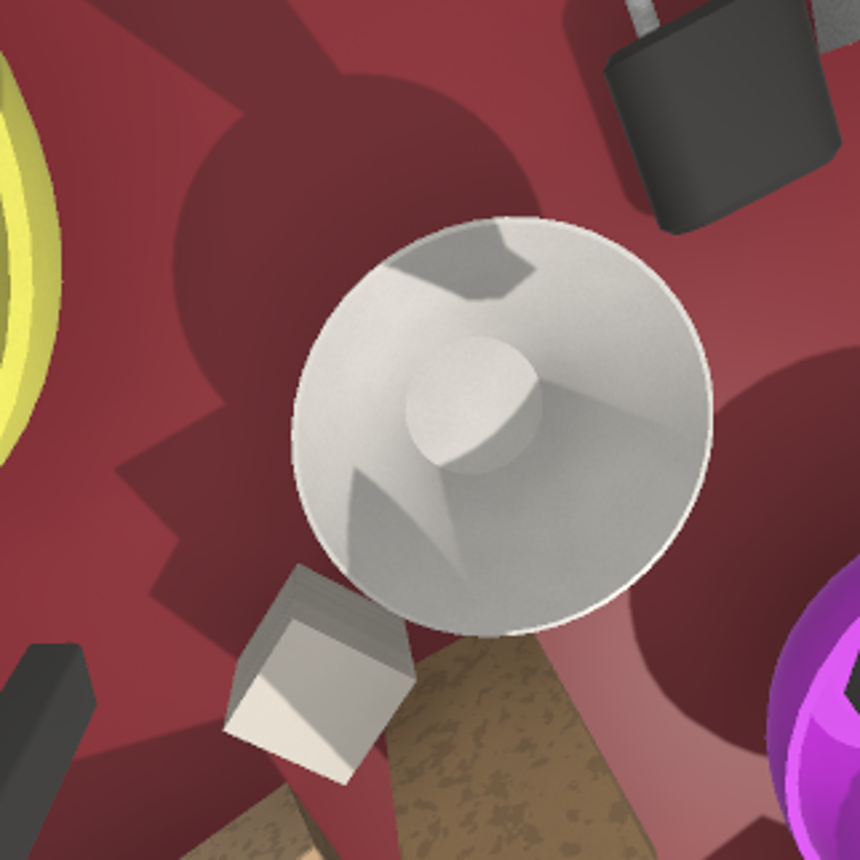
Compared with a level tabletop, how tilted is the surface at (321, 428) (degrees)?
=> 58
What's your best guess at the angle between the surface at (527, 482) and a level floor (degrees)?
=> 56
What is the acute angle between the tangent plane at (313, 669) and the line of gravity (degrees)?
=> 90
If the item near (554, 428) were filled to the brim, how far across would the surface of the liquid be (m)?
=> 0.079
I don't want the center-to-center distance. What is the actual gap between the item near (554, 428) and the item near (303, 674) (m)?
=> 0.017
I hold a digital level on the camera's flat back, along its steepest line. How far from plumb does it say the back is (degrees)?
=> 75
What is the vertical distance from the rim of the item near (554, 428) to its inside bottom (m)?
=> 0.036
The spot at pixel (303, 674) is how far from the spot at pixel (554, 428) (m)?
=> 0.079
